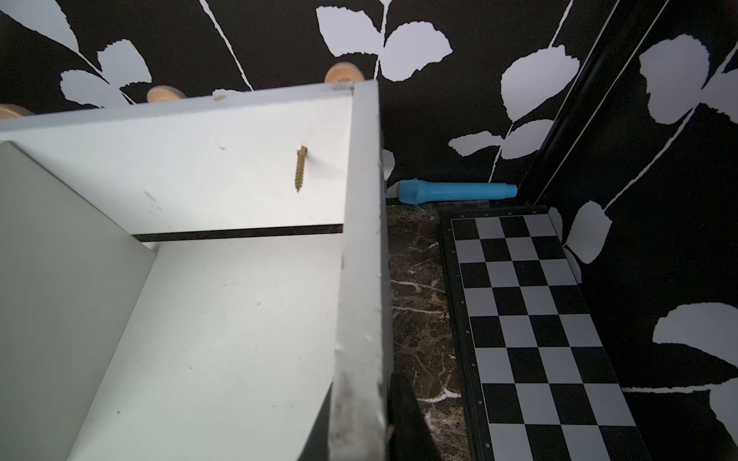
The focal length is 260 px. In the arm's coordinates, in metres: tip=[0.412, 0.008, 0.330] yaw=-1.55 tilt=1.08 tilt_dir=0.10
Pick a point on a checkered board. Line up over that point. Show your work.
Checkered board: pixel (531, 319)
Going straight down, the gripper lands at: (379, 385)
Gap right in the image ≈ 0.184 m
Gap up in the image ≈ 0.105 m
Image right, in the arm's axes = (cos(yaw), sin(yaw)) = (cos(-1.55), sin(-1.55)) = (0.021, -1.000)
Image up, in the arm's axes = (-sin(yaw), cos(yaw)) = (1.000, 0.021)
Move = gap right × image right + gap up × image up = 0.184 × (0.021, -1.000) + 0.105 × (1.000, 0.021) = (0.109, -0.182) m
New position = tip + move = (0.412, 0.008) + (0.109, -0.182) = (0.521, -0.174) m
Distance to move = √(0.109² + (-0.182)²) = 0.212 m
Lined up already (within 0.02 m)? 0.212 ≥ 0.02, so no
